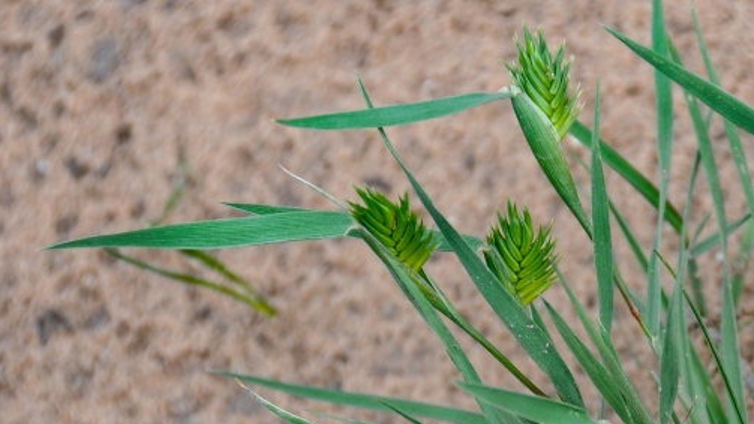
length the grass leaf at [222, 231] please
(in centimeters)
Best guess, 4 centimetres.
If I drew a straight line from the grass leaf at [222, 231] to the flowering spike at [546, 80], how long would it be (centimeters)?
The distance is about 5 centimetres.
